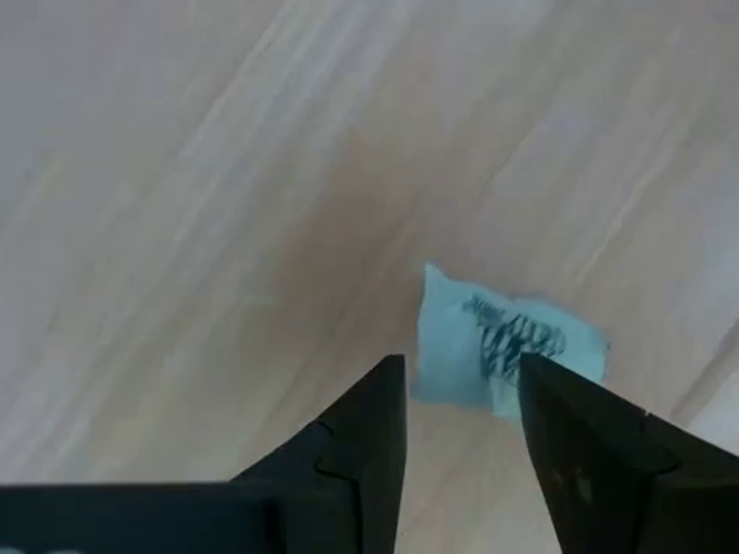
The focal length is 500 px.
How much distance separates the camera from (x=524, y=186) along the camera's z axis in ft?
0.365

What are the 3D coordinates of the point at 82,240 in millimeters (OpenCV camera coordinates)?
(-55, -7, 102)

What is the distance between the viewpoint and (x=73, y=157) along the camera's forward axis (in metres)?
0.099

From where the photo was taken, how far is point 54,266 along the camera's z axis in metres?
0.102

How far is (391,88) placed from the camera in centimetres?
10.4

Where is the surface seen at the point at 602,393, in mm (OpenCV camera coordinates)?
(39, 20, 80)

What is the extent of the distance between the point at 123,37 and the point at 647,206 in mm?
118

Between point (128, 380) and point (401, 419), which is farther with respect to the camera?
point (128, 380)

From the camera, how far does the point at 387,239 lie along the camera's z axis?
109 millimetres

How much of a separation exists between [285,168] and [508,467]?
0.089 metres

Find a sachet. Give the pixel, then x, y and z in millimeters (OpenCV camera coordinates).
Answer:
[510, 342], at (32, 15, 109)

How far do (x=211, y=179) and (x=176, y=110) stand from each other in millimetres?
14

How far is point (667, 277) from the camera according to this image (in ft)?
0.394

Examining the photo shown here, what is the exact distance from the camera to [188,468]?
111mm

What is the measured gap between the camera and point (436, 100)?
0.347ft

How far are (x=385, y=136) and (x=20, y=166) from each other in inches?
2.72
